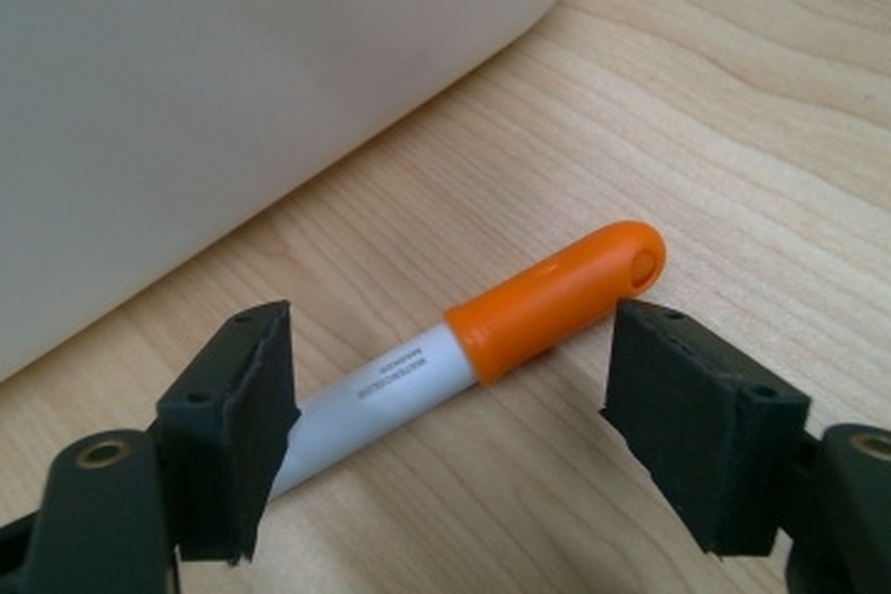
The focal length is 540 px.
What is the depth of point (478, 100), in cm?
13.9
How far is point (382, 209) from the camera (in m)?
0.133
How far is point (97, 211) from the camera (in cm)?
10.0
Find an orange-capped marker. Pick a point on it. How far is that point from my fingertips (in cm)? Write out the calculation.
Where the fingertips would meet: pixel (447, 328), depth ≈ 11.2 cm
Orange-capped marker: pixel (503, 327), depth ≈ 10.7 cm
Ahead = object depth − fingertip depth = 10.7 − 11.2 = -0.5 cm
Right of the fingertips ≈ 1.1 cm
Down from the fingertips ≈ 0.0 cm
Total distance = √(ahead² + right² + down²) = √((-0.5)² + 1.1² + 0.0²) = 1.2 cm
